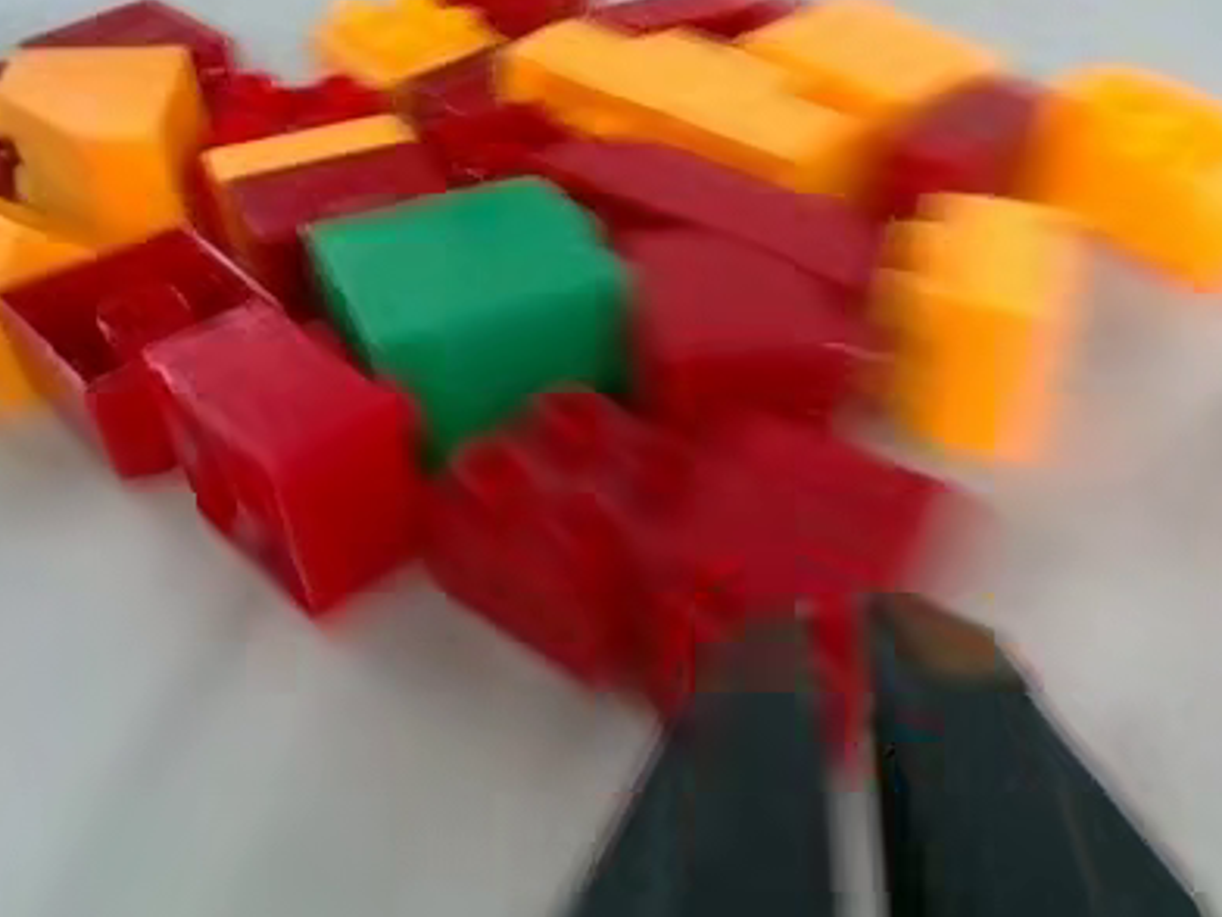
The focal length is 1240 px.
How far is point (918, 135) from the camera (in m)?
0.212
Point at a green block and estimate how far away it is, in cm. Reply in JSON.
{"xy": [478, 300], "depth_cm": 16.7}
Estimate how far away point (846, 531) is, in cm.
14.9
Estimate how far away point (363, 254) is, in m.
0.172
